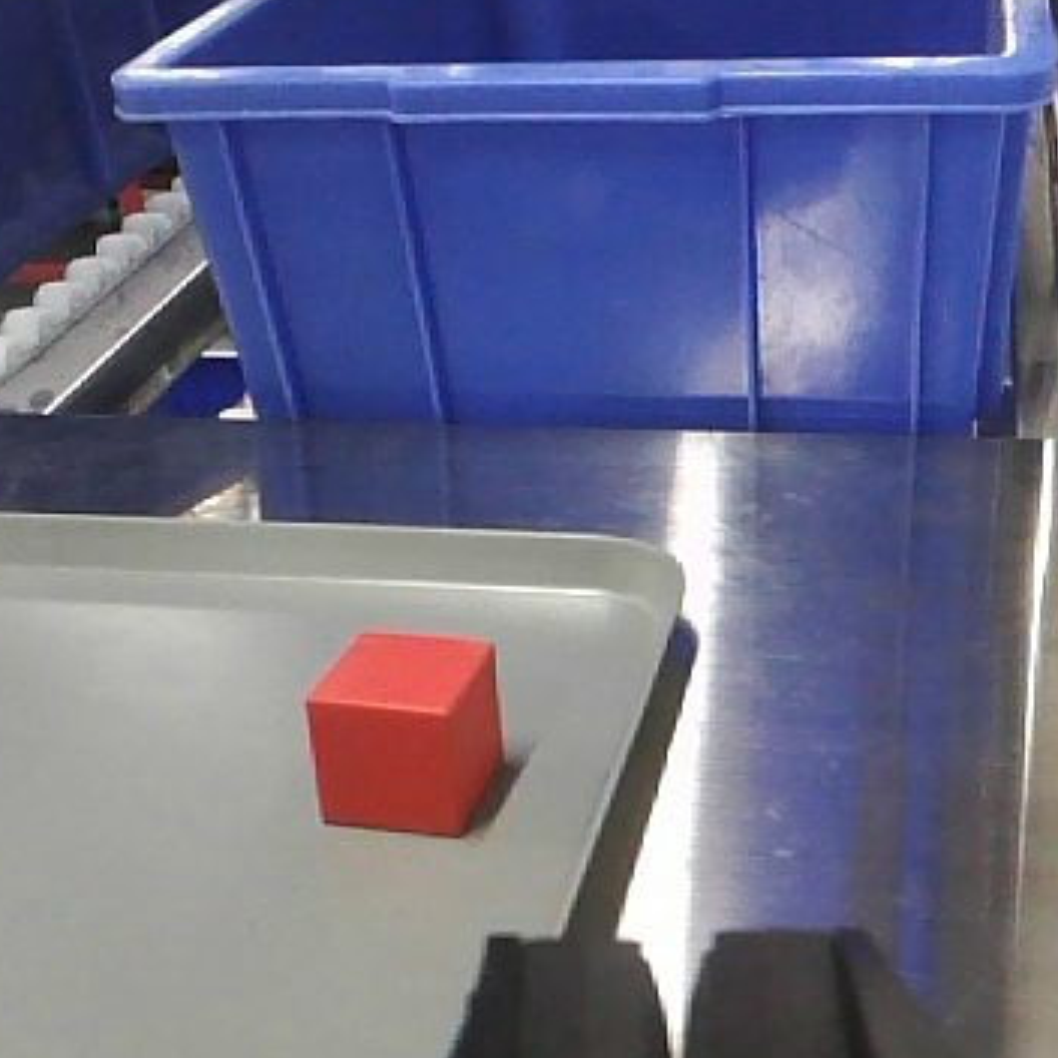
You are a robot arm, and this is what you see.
Determine the physical width of the red block. Tell me briefly. I'd say 4.7 cm.
